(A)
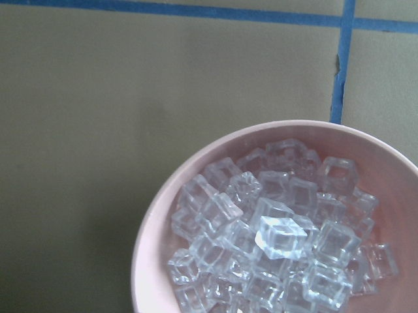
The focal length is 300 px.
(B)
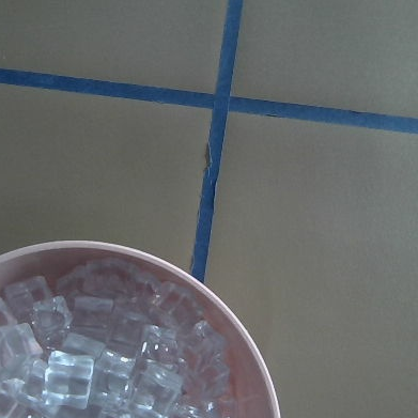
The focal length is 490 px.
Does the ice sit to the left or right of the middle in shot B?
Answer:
Left.
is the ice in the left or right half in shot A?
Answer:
Right.
